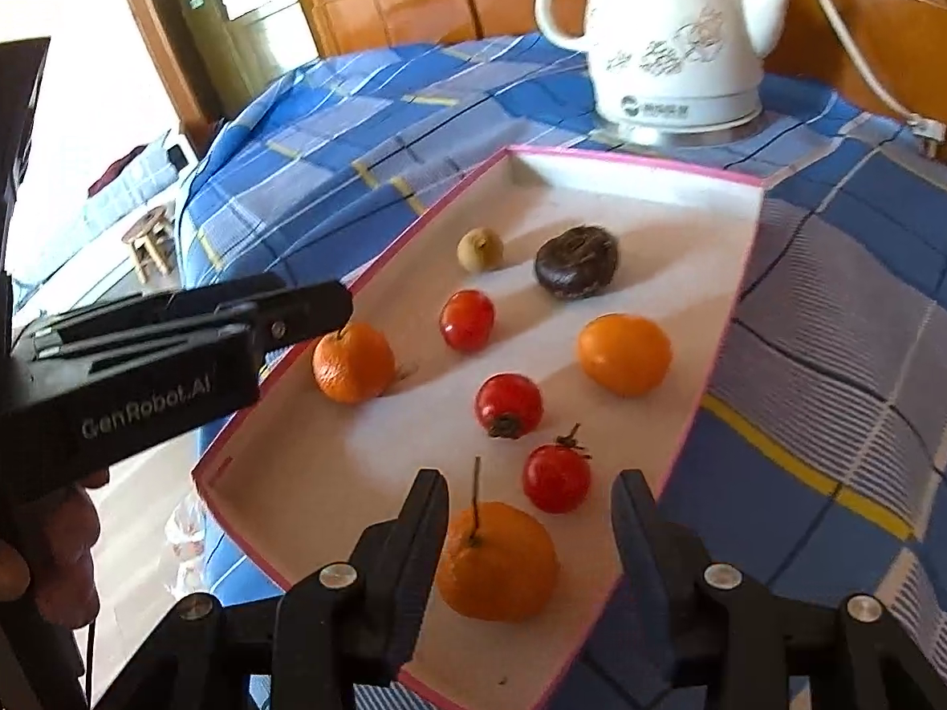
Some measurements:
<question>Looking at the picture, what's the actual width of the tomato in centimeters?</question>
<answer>2.7 centimetres</answer>
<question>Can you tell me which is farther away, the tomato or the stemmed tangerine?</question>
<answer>the tomato</answer>
